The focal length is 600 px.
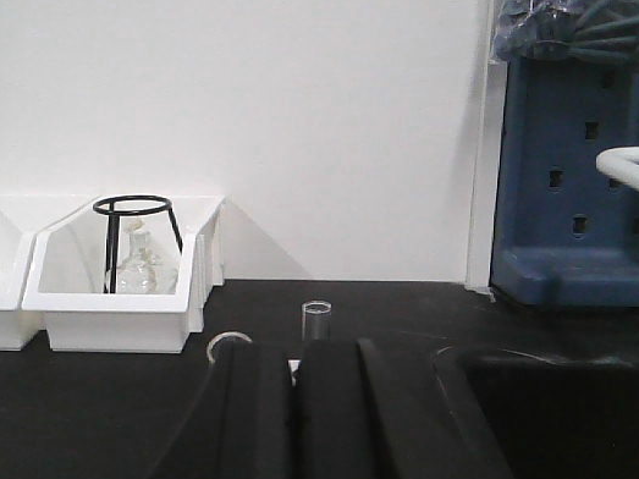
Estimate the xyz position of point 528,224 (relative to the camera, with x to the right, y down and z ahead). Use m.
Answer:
(0.248, -0.019, 0.740)

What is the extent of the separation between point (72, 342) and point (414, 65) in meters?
0.486

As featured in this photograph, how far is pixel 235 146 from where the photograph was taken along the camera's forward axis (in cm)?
74.7

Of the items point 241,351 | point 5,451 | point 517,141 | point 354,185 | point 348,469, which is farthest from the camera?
point 354,185

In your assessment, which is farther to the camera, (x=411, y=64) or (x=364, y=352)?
(x=411, y=64)

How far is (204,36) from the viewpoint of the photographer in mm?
710

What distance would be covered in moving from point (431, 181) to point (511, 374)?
0.266 meters

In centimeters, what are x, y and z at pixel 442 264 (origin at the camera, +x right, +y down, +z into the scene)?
(15.7, 3.2, 78.6)

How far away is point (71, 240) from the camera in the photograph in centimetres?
64.1

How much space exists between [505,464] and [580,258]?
362 mm

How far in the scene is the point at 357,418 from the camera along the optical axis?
0.300 feet

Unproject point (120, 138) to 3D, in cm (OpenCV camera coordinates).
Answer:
(-24.7, -12.5, 74.3)

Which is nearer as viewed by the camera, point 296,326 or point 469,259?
point 296,326

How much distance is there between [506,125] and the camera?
71.8 centimetres

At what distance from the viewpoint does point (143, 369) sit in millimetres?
557

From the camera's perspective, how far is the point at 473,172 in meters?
0.755

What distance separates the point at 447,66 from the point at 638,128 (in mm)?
225

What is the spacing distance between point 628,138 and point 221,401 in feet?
2.419

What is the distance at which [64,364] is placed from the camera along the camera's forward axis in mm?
564

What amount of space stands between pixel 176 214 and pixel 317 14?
29.5cm

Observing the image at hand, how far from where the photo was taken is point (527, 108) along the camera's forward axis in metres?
0.702

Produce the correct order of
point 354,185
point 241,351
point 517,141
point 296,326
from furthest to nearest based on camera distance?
point 354,185, point 517,141, point 296,326, point 241,351

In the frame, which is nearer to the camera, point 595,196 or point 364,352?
point 364,352
